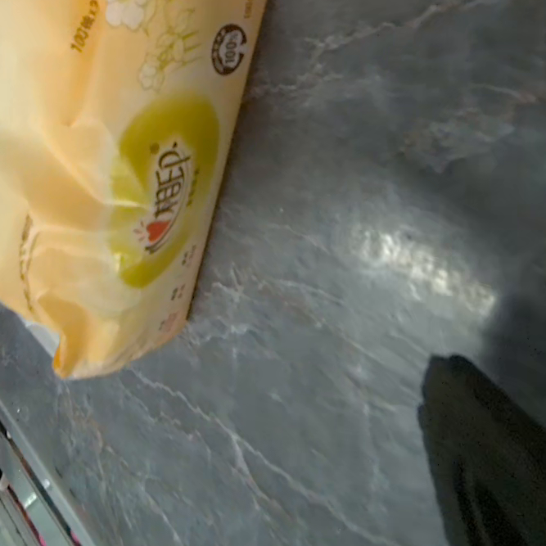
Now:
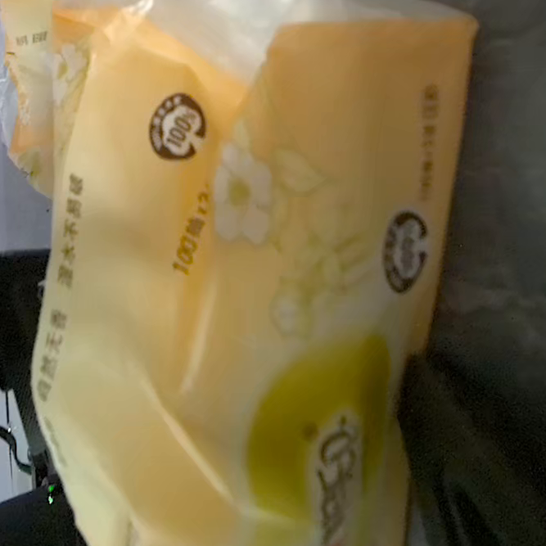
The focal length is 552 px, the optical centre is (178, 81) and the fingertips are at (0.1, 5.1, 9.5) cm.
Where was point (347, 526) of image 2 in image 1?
[173, 216]
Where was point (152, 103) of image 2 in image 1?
out of view
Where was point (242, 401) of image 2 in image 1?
[113, 131]
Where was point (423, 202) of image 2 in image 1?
[245, 20]
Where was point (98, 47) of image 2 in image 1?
out of view
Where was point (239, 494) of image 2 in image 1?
[103, 192]
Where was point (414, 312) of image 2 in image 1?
[230, 91]
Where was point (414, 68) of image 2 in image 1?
out of view
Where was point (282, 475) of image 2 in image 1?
[135, 175]
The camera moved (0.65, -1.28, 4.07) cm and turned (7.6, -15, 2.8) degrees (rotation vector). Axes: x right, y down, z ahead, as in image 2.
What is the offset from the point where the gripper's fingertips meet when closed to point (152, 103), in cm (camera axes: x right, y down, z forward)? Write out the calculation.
Same point in image 1: out of view, so can't triangulate
Depth by eye ≈ 9.1 cm
Right of the camera = (x - centre x) * depth / focal length = (152 - 178) * 9.1 / 552 = -0.4 cm
Down from the camera = (y - centre y) * depth / focal length = (103 - 81) * 9.1 / 552 = 0.4 cm
Offset = (right, down, depth) - fingertips = (-0.4, 0.4, 9.1) - (0.1, 5.1, 9.5) = (-0.5, -4.7, -0.4) cm
Between the fingers? no
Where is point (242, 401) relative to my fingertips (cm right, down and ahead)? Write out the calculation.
Same point in image 1: (113, 131)
Lens distortion: small, but non-square pixels can throw off triangulation
Depth by eye ≈ 7.7 cm
Right of the camera ≈ 0.9 cm
Down from the camera ≈ 4.1 cm
Offset = (right, down, depth) - fingertips = (0.9, 4.1, 7.7) - (0.1, 5.1, 9.5) = (0.8, -1.0, -1.8) cm
Between the fingers? maybe
